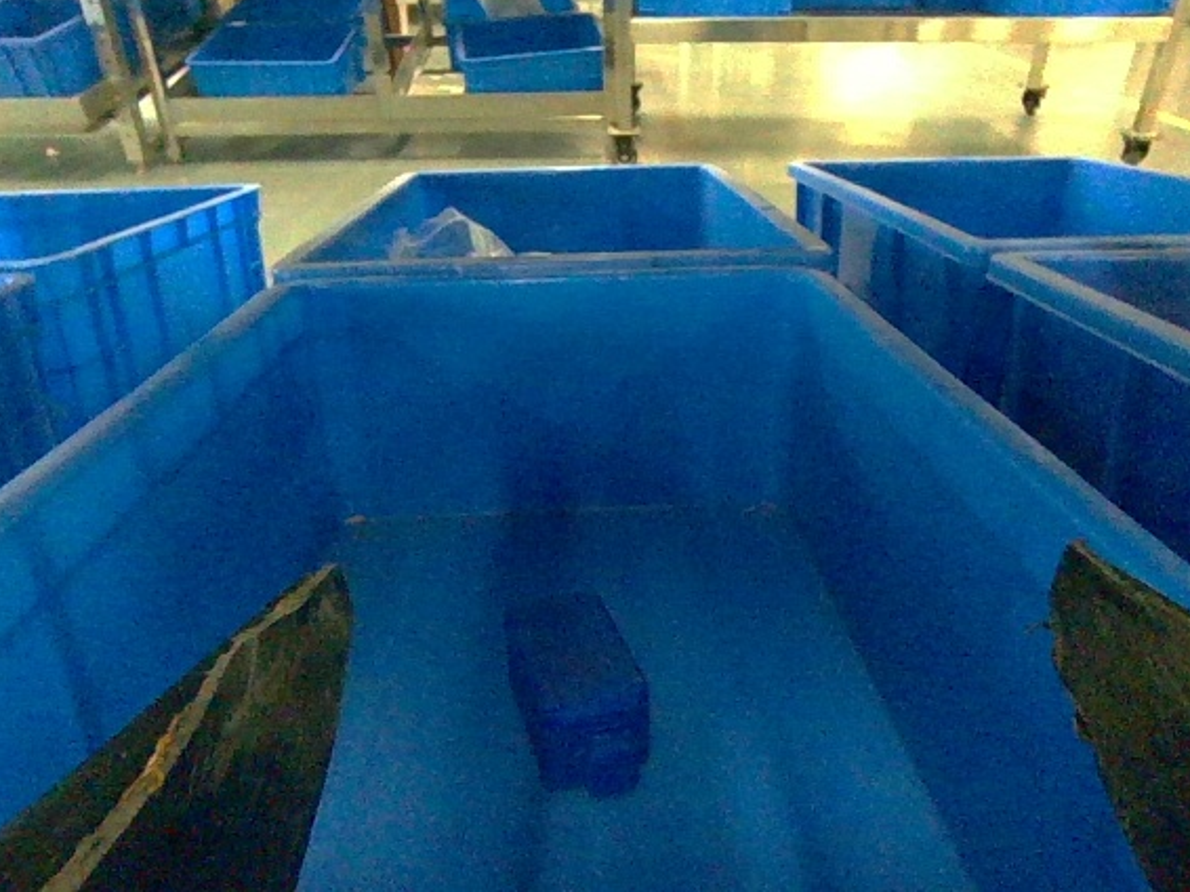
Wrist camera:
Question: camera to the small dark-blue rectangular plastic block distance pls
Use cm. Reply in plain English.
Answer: Around 33.6 cm.

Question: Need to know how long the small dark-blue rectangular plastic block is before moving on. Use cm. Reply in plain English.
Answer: It comes to about 8.5 cm.

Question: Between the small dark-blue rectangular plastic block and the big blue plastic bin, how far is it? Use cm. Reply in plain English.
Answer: It comes to 18.2 cm.

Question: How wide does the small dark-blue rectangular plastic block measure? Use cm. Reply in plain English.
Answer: roughly 5.4 cm

